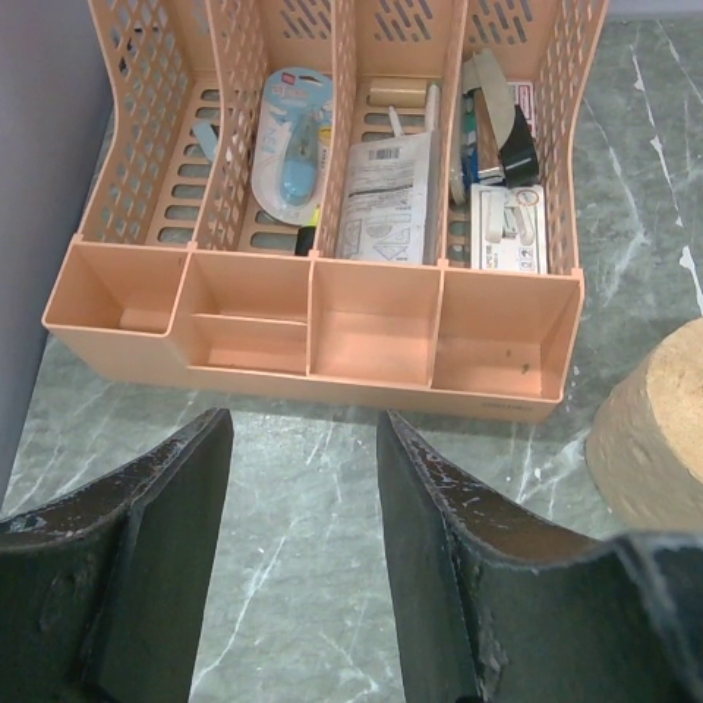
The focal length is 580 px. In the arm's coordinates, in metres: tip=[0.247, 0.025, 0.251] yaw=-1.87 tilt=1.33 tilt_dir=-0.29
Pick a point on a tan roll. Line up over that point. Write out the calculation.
Tan roll: pixel (693, 438)
Spot straight below the gripper: (350, 553)
Gap right in the picture ≈ 0.170 m
Gap up in the picture ≈ 0.038 m
Picture right, in the arm's axes = (cos(yaw), sin(yaw)) = (cos(-1.87), sin(-1.87)) = (-0.295, -0.956)
Picture up, in the arm's axes = (-sin(yaw), cos(yaw)) = (0.956, -0.295)
Move = gap right × picture right + gap up × picture up = 0.170 × (-0.295, -0.956) + 0.038 × (0.956, -0.295) = (-0.014, -0.174) m
Goal = tip + move = (0.247, 0.025) + (-0.014, -0.174) = (0.233, -0.149) m
Length of the move = √((-0.014)² + (-0.174)²) = 0.175 m
Already lined up (within 0.02 m)? 0.175 ≥ 0.02, so no
